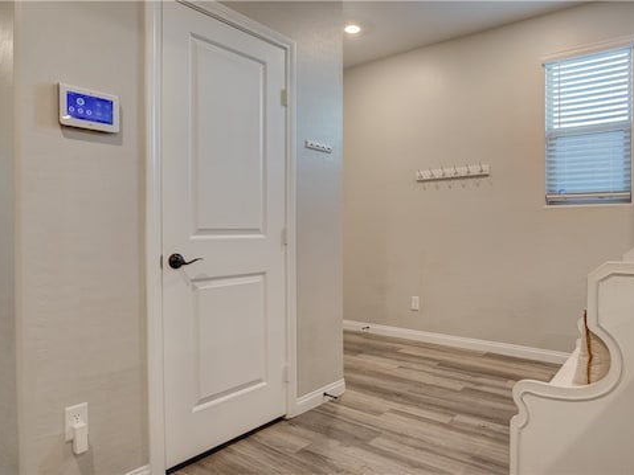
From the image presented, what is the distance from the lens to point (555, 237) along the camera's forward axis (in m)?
3.41

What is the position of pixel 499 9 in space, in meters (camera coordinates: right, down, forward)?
(1.43, -1.78, 3.41)

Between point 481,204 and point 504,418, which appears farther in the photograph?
point 481,204

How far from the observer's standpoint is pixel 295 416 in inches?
101

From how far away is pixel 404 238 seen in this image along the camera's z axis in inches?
172

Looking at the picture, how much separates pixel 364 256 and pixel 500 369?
1.84 metres

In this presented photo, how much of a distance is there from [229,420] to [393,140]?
3.10 meters

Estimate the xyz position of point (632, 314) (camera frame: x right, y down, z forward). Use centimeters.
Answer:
(79, 19, 107)

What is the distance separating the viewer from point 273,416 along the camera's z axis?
2474 millimetres

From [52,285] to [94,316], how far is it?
0.63ft

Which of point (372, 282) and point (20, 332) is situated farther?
point (372, 282)

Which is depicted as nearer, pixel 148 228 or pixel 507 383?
pixel 148 228

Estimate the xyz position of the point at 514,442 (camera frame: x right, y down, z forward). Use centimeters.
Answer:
(55, 57, 122)

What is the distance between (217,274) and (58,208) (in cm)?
73

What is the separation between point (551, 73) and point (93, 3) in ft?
10.5

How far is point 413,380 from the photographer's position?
3148 millimetres

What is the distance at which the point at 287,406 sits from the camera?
2546 mm

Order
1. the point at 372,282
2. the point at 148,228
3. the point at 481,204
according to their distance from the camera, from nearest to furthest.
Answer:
the point at 148,228, the point at 481,204, the point at 372,282

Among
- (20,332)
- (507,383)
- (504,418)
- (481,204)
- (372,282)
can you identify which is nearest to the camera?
(20,332)

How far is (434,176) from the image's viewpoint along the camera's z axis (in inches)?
161

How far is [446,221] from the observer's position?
13.3ft

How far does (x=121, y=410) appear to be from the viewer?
1.86 m

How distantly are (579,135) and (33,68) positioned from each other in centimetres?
342
